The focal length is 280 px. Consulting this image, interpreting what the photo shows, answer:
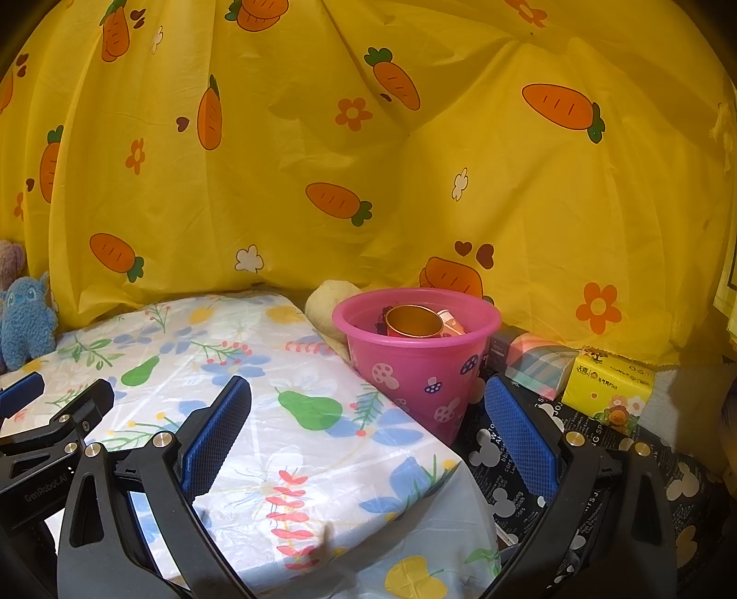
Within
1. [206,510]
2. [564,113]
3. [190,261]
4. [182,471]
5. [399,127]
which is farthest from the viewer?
[399,127]

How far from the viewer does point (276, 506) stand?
18.5 cm

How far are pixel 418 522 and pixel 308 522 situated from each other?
0.127m

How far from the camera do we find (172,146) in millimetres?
389

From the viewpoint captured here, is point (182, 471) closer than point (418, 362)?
Yes

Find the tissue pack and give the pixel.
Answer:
[608, 387]

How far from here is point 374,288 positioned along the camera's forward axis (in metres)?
0.768

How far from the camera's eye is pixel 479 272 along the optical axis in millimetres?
558

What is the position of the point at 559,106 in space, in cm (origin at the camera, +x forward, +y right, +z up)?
(29.9, 31.6, 31.9)

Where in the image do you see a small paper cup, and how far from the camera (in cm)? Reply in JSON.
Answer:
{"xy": [454, 323], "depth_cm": 39.2}

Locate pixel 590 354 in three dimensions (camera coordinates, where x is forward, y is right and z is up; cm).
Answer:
(33.5, 34.8, -8.1)

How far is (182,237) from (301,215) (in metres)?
0.282

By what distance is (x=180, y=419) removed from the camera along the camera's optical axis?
0.264m

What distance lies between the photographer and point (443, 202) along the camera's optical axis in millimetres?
572

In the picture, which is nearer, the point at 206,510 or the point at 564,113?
the point at 206,510

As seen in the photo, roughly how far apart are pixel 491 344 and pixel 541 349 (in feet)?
0.310

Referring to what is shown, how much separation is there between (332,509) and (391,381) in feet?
0.590

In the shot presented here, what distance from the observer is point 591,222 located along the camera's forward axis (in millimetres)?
324

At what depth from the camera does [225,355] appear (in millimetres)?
405
